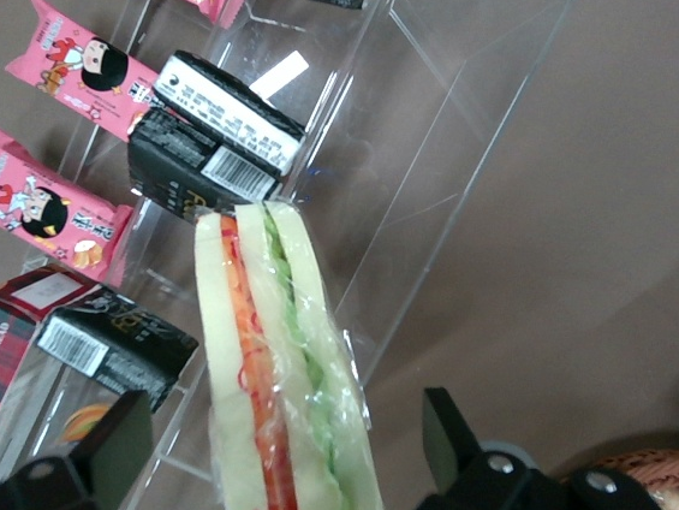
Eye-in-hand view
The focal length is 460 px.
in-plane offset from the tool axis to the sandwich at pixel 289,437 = left by 0.0 cm and down by 1.1 cm
